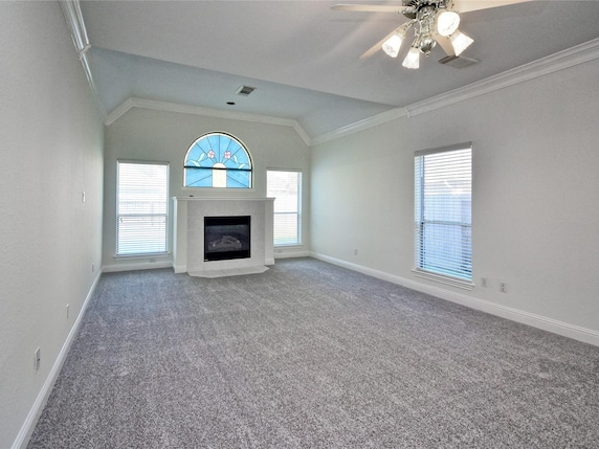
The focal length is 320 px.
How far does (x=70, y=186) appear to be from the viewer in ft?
8.83

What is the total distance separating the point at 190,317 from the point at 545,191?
13.1ft

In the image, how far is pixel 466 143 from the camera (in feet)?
13.2

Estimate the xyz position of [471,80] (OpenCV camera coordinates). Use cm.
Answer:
(204, -171, 381)

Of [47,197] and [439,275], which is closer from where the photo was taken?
[47,197]

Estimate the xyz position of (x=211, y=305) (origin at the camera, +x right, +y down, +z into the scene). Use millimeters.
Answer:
(-1111, 1010, 3964)

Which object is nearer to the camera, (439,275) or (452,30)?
(452,30)

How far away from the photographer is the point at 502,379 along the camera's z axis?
235cm

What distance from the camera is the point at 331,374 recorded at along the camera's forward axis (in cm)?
239

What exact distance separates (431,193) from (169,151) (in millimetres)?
4703

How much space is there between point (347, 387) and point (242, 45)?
307 cm

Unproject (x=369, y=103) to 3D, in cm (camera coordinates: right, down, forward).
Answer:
(113, -199, 522)

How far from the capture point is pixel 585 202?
3.04m

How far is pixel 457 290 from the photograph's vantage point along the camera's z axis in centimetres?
420

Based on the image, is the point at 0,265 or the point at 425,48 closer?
the point at 0,265

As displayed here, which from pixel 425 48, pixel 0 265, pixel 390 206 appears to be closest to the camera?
pixel 0 265

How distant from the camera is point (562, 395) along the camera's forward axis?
2.17m

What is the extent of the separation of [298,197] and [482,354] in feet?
17.5

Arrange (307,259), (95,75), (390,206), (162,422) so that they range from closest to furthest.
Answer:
(162,422) → (95,75) → (390,206) → (307,259)

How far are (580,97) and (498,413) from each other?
2.99 m

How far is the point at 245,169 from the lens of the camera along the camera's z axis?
6798mm

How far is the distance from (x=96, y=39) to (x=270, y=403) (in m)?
3.43

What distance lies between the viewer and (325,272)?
5870 millimetres
